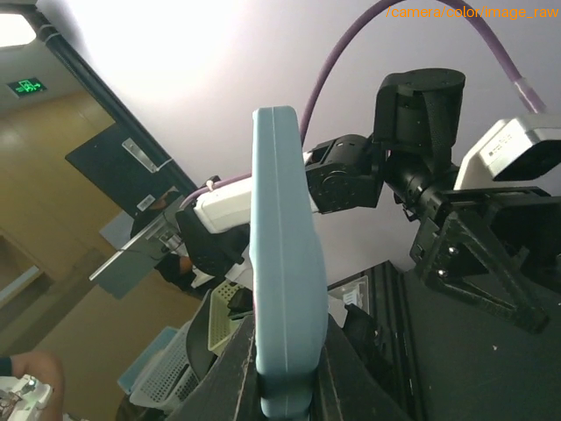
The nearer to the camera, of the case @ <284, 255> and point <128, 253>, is the case @ <284, 255>.
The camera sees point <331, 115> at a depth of 69.1 cm.
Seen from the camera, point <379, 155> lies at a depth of 32.8 cm.
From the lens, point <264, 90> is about 68.9 cm away.
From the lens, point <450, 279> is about 24.5 cm away.
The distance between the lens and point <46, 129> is 345.7 cm.
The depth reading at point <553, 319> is 49.3 cm.
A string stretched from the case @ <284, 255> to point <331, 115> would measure 66.1 cm.
